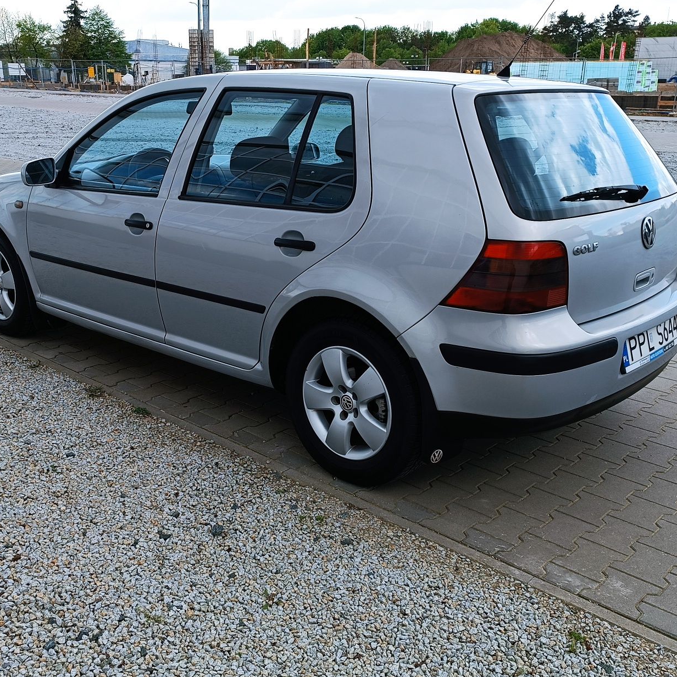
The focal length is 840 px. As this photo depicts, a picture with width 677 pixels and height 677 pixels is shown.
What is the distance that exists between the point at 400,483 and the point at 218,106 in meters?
2.04

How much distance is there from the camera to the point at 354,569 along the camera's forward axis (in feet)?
10.3

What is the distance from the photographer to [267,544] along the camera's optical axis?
10.8 ft

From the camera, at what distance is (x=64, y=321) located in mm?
5951

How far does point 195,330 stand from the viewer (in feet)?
13.8

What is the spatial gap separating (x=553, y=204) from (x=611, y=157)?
1.95 ft

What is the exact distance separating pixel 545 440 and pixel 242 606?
2.05 m

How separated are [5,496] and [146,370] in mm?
1670

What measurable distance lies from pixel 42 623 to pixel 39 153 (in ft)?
50.0

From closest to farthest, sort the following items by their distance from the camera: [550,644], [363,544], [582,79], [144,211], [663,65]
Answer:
[550,644]
[363,544]
[144,211]
[582,79]
[663,65]

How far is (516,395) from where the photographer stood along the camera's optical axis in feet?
10.4

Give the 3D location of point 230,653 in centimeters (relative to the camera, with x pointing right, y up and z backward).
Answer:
(-34, -100, -266)

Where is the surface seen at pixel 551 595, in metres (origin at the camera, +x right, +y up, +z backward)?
(0.76, -0.92, -3.01)

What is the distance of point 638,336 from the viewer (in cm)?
352

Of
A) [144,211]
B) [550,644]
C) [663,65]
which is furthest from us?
[663,65]

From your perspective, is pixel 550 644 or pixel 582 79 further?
pixel 582 79

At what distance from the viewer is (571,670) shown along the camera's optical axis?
8.69 ft

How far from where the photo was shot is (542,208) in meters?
3.15

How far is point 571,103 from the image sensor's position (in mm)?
3626

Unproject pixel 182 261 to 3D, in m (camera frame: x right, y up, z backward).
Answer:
(-0.77, 0.38, -4.13)

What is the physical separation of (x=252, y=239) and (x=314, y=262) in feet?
1.27

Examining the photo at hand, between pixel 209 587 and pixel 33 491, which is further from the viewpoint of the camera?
pixel 33 491

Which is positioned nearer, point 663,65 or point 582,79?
point 582,79
